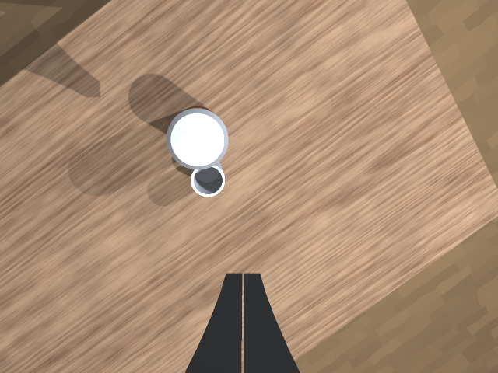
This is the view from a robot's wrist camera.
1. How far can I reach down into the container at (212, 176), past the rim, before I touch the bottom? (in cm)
5.5
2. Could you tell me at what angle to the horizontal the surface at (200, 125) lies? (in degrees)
0
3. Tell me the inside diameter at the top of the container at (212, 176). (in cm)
3.2
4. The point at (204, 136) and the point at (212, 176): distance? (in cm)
14.1
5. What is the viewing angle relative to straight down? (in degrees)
17
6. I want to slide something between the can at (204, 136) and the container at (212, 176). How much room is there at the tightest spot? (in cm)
0.7
